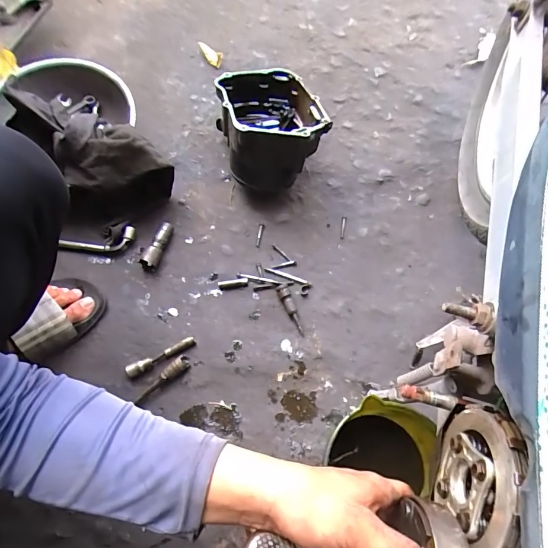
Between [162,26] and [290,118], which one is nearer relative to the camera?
[290,118]

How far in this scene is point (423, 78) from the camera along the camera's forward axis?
803mm

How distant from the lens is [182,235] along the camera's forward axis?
2.167 feet

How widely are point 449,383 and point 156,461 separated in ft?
0.980

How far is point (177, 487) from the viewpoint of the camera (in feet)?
0.880

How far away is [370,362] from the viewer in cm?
59.2

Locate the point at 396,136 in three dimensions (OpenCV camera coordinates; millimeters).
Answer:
(251, -282, 747)

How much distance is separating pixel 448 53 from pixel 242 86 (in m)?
0.492

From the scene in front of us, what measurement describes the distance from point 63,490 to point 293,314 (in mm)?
397

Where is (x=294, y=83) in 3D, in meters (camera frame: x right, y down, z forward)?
(0.039, -0.361, 0.690)

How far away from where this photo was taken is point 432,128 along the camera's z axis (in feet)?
2.496

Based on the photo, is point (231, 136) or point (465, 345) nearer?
point (465, 345)

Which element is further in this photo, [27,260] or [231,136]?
[231,136]

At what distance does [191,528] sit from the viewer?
275 millimetres

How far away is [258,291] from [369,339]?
0.201m

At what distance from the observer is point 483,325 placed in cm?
29.8

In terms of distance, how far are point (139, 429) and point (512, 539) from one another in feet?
0.867

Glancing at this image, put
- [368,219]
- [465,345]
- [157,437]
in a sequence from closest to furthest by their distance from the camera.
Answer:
1. [157,437]
2. [465,345]
3. [368,219]

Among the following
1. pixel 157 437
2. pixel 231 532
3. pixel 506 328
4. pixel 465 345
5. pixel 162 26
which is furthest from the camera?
pixel 162 26

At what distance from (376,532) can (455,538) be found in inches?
2.60

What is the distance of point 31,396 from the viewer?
0.293 metres

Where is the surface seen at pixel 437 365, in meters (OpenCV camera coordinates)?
(0.170, 0.095, 0.378)

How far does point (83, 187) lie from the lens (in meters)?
0.570
